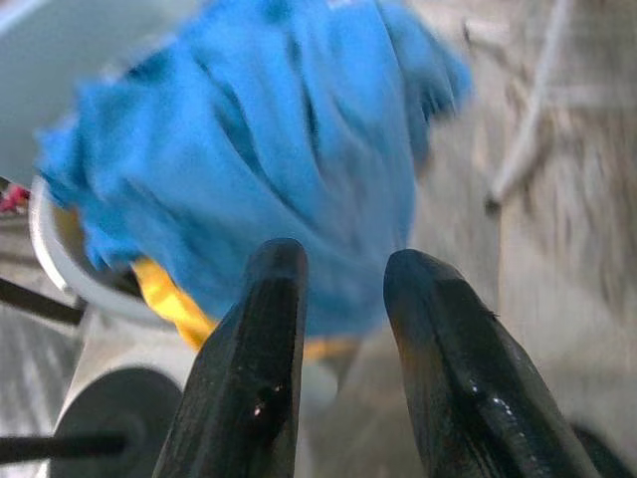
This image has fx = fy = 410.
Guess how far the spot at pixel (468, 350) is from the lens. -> I'd say 61 mm.
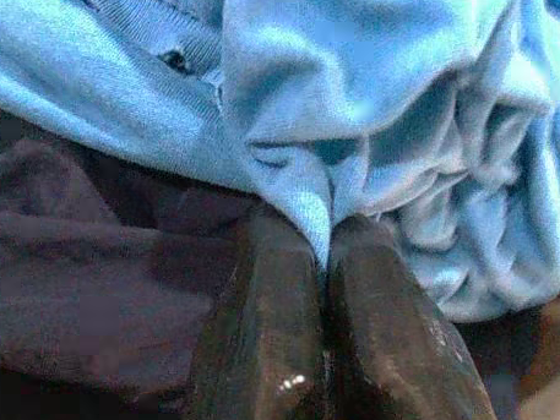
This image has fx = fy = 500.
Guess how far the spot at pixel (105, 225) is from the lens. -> I'd say 130 mm.
